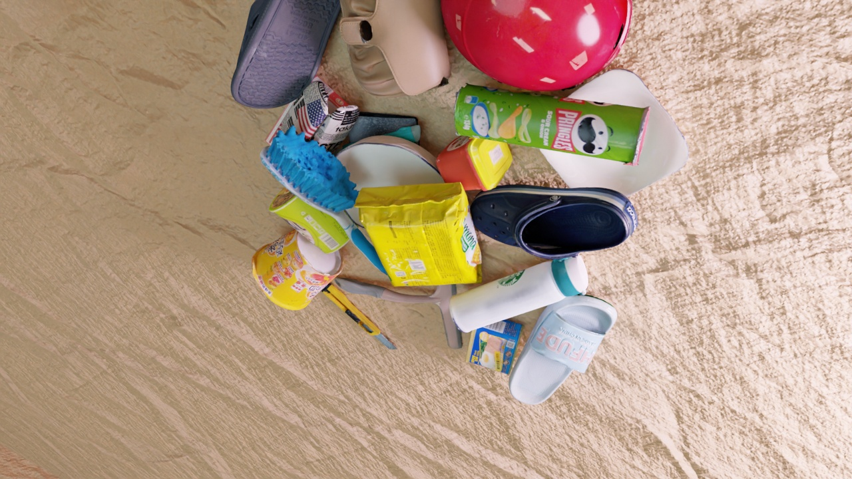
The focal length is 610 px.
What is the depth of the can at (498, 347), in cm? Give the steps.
Opposite edges: (507, 319), (493, 370)
Actual size across the view ≈ 9.2 cm
Apparent size = √((507 - 493)² + (370 - 319)²) = 53 px
Depth = focal length · actual size / apparent size = 610 · 9.2 / 53 = 105.9 cm
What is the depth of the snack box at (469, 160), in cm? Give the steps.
Opposite edges: (436, 163), (511, 163)
Actual size across the view ≈ 10.8 cm
Apparent size = 511 - 436 = 75 px
Depth = focal length · actual size / apparent size = 610 · 10.8 / 75 = 87.8 cm
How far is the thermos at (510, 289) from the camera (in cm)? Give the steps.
Opposite edges: (451, 316), (586, 270)
Actual size across the view ≈ 22.8 cm
Apparent size = √((586 - 451)² + (316 - 270)²) = 143 px
Depth = focal length · actual size / apparent size = 610 · 22.8 / 143 = 97.3 cm
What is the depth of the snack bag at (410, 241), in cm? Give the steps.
Opposite edges: (361, 225), (473, 225)
Actual size across the view ≈ 17.1 cm
Apparent size = 473 - 361 = 112 px
Depth = focal length · actual size / apparent size = 610 · 17.1 / 112 = 93.1 cm
